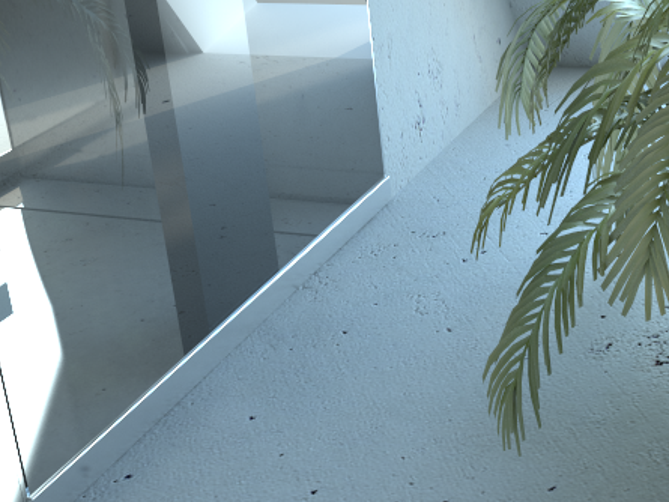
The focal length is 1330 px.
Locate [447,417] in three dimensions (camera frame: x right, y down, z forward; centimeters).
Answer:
(18, 26, 208)

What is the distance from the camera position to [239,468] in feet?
6.64

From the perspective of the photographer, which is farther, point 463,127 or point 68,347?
point 463,127

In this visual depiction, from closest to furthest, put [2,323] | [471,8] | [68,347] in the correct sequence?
[2,323] < [68,347] < [471,8]

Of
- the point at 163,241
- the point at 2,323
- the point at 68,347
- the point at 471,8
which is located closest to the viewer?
the point at 2,323

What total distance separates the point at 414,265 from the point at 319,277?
0.61ft

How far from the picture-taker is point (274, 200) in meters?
2.46

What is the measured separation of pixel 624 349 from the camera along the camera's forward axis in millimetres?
2209

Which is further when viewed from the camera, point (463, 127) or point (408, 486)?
point (463, 127)

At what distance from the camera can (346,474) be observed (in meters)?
1.98

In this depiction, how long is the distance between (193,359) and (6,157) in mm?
580

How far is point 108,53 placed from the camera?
1.97 meters

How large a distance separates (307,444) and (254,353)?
1.05 ft

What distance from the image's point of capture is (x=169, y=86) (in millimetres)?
2116

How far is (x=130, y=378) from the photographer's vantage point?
210 centimetres

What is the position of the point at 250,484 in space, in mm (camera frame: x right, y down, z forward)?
(-121, 339, 1982)

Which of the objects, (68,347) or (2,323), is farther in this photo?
(68,347)

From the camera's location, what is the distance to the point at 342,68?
265 cm

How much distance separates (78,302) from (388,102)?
1.10m

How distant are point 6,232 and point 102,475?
0.44 m

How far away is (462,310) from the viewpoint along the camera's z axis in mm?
2405

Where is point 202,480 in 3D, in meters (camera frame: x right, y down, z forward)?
(-0.19, 0.34, 2.01)

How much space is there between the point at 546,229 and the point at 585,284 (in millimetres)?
273
